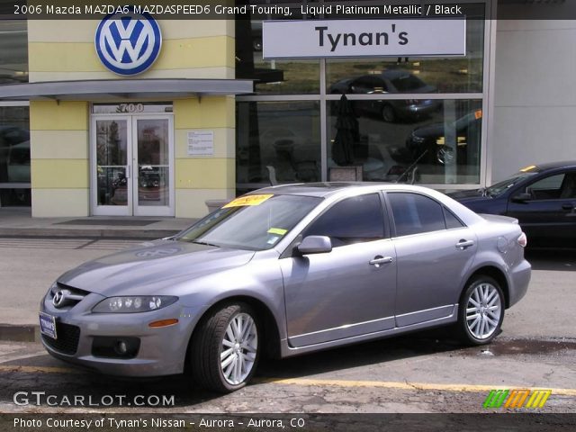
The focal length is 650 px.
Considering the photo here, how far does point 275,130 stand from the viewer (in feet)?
53.6

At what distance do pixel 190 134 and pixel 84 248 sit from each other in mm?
4333

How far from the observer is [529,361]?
5.79m

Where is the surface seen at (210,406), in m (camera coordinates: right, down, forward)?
(-0.54, 1.32, 4.53)

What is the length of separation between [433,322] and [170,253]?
2.39m

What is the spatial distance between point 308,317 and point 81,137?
1183 cm

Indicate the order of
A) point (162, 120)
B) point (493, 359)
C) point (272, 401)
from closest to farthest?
1. point (272, 401)
2. point (493, 359)
3. point (162, 120)

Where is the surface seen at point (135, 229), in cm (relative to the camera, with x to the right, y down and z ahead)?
(-306, 28, 1309)

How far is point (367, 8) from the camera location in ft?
50.7

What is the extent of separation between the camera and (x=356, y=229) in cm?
549

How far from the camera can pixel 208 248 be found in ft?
17.2

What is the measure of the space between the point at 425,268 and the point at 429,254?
0.45ft

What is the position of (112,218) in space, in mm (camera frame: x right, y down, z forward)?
(-4079, 52, 15180)

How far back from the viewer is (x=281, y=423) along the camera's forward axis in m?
4.28

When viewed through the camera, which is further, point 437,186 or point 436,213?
point 437,186

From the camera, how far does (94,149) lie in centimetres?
1551

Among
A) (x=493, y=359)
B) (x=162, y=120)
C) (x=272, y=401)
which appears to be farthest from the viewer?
(x=162, y=120)

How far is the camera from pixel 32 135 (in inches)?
610

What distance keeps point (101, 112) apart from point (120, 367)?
12.1 metres

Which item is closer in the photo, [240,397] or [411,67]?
[240,397]

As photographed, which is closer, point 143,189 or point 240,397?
point 240,397

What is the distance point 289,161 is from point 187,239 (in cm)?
1075

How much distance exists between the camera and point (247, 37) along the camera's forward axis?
628 inches
